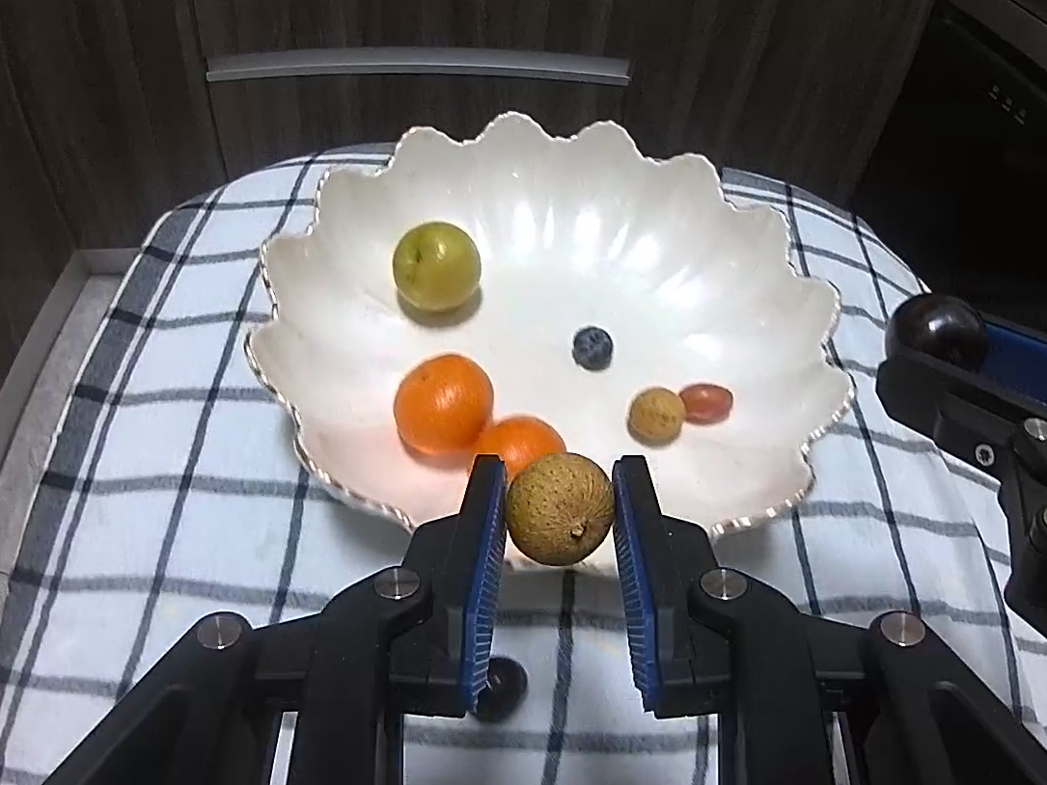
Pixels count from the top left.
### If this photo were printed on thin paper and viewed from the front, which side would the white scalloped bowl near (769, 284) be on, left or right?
right

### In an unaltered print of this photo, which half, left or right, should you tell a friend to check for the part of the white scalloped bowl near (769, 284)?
right

